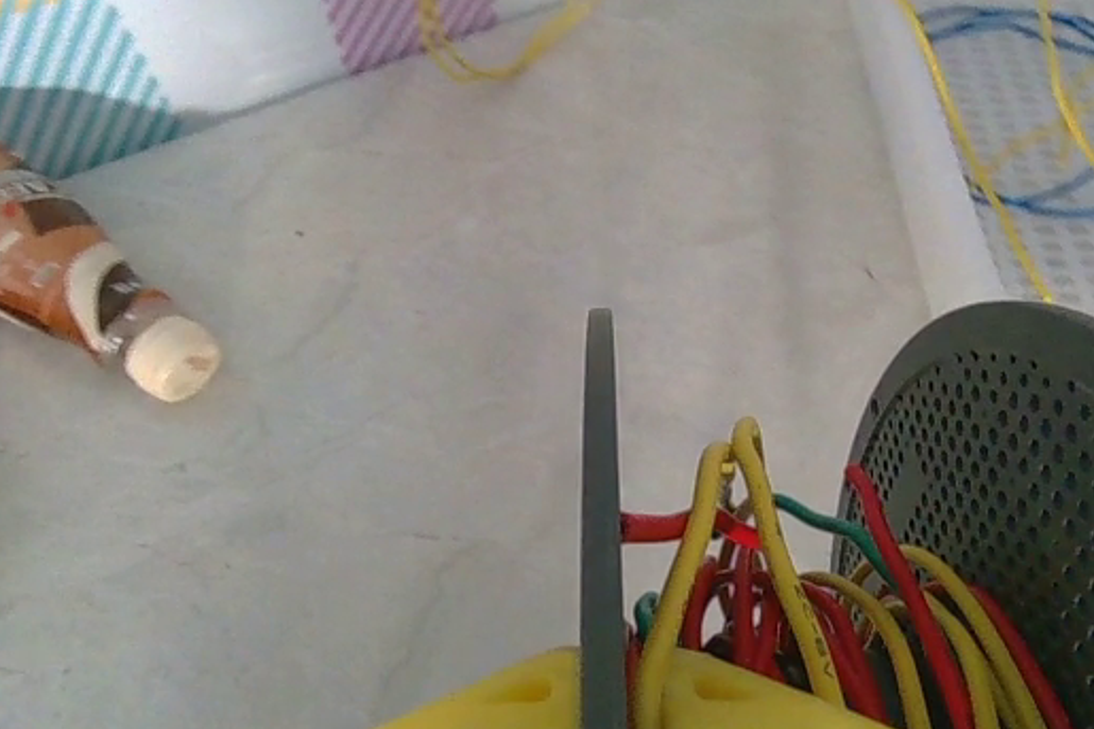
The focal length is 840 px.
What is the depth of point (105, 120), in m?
0.400
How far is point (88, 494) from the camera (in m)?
0.325
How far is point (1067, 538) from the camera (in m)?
0.118
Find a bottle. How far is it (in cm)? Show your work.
Location: (28, 256)
Edges: (20, 324), (96, 224)
Apparent size = √((96 - 20)² + (324 - 224)²) = 126 px
Physical size ≈ 4.9 cm
Distance from the camera = focal length · physical size / apparent size = 840 · 4.9 / 126 = 32.7 cm
